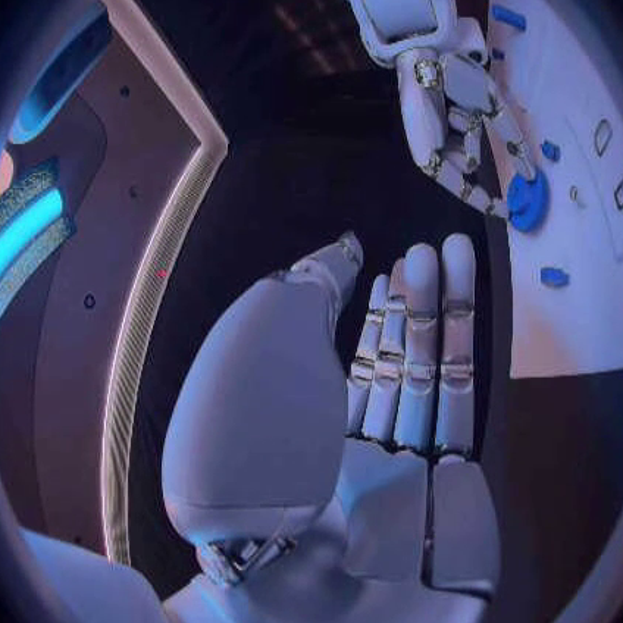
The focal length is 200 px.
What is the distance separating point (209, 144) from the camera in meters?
1.47

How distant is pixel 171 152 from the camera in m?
1.21

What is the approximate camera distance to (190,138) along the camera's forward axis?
4.371 feet

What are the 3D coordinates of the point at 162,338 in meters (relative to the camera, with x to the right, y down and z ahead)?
(-0.935, 0.126, 1.050)

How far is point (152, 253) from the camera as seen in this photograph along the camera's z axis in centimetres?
114.7

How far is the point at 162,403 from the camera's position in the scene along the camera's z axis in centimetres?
92.1

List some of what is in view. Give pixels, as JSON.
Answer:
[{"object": "blue gear", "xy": [525, 199]}]

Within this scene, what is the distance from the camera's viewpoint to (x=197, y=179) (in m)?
1.38

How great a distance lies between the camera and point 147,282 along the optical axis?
1.11m

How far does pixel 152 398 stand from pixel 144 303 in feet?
1.67

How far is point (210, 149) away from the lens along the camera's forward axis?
1.47 metres

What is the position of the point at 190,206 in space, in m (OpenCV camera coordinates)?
(-0.954, -0.663, 1.332)

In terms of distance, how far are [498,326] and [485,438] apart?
0.469ft
